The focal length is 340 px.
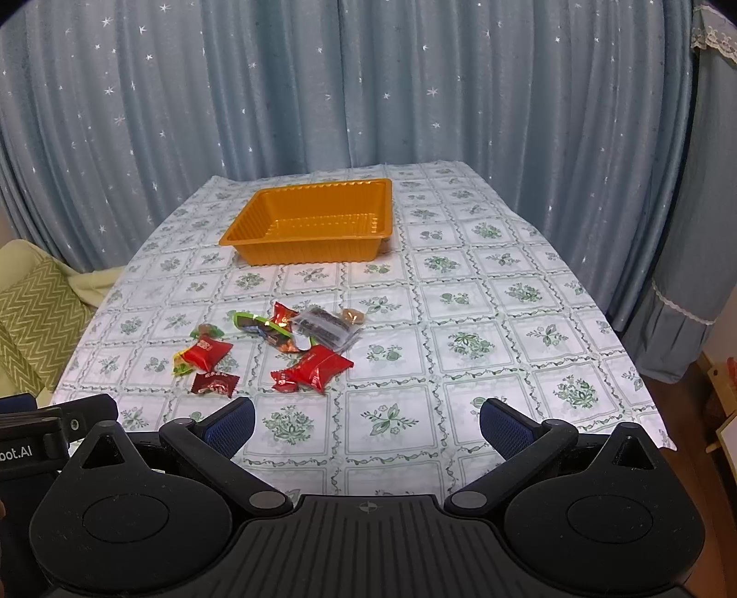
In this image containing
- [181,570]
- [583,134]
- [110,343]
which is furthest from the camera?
[583,134]

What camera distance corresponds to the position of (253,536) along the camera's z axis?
4.6cm

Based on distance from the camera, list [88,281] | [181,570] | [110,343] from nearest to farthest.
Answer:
[181,570] → [110,343] → [88,281]

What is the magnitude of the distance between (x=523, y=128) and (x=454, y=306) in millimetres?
844

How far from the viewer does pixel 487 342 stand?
38.8 centimetres

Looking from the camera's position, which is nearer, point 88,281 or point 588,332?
point 588,332

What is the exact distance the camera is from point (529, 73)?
0.769 meters

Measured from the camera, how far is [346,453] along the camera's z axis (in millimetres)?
301

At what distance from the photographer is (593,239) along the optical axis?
1188 mm

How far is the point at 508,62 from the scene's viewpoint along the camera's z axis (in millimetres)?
763

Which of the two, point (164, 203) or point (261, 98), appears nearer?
point (261, 98)

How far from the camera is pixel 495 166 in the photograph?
1.007 metres

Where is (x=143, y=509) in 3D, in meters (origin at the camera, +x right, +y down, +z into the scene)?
(-0.041, 0.035, 0.046)

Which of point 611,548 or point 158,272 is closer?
point 611,548

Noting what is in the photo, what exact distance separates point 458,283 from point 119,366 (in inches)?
19.98

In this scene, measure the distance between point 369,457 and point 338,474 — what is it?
32 mm

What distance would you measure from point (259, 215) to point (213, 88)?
545 millimetres

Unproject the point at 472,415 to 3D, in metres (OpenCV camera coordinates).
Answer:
(0.103, 0.096, 0.318)

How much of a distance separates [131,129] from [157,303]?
748 mm

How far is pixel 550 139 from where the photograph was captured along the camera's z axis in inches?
33.62

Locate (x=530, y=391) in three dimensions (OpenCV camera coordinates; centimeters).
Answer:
(17.0, 7.7, 32.7)

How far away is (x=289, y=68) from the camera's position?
2.628 feet

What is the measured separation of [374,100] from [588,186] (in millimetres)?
847
